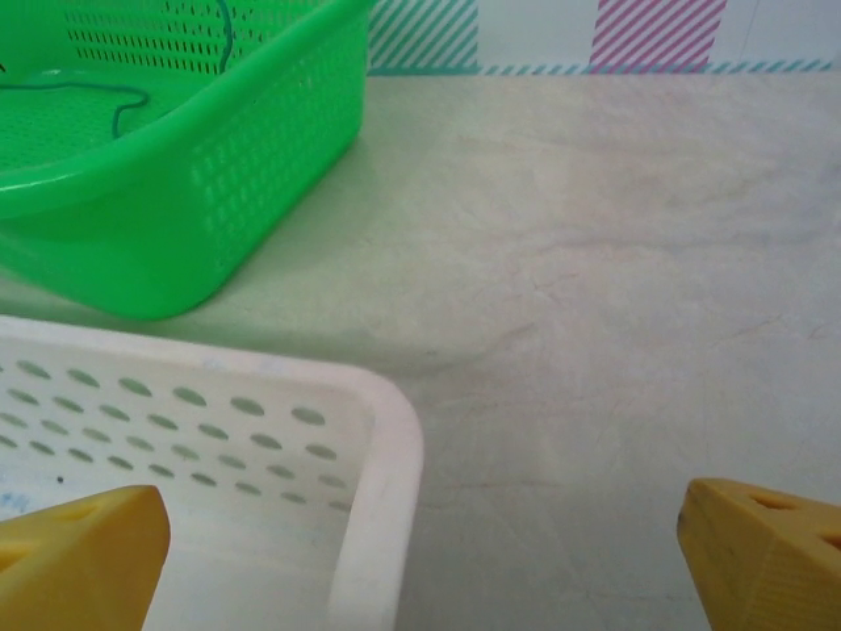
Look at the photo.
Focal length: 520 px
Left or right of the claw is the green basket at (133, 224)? For alignment with the green basket at (133, 224), the direction of travel is left.
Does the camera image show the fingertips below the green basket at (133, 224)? Yes.
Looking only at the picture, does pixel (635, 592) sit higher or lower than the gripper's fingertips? Pixel (635, 592) is lower in the picture.
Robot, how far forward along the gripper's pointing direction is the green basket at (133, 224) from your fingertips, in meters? Along where the gripper points, the separation between its tips and the green basket at (133, 224) is 0.117 m.
